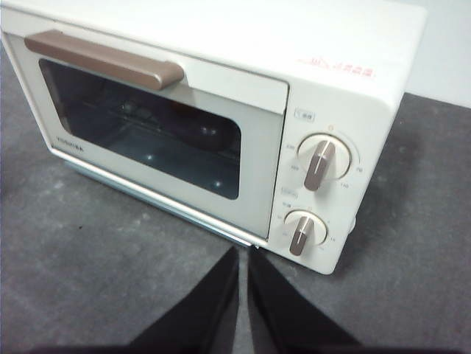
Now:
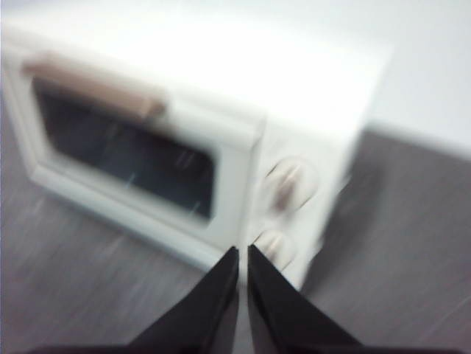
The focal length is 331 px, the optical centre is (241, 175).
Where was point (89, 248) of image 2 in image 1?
[115, 224]
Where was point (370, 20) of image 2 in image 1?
out of view
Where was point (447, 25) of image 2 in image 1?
out of view
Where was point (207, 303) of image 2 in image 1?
on the gripper
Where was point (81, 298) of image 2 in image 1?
[109, 274]
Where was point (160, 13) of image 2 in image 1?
out of view
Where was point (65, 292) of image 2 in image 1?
[94, 268]
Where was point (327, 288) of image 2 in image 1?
[366, 263]
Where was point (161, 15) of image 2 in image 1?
out of view
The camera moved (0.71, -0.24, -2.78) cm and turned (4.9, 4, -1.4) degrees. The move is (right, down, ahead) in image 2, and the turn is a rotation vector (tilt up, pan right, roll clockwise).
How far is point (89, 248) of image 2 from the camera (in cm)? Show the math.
Match in image 1: (115, 224)
Lens distortion: small
Corrected for the turn = (115, 224) rotated by (-4.9, -4, 1.4) degrees = (84, 252)
Shift in x = 84 - 89 = -5 px, too small to triangulate
Estimated depth ≈ 38.1 cm
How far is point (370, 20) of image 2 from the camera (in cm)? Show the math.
Match in image 1: out of view, so can't triangulate
Estimated depth ≈ 58.2 cm
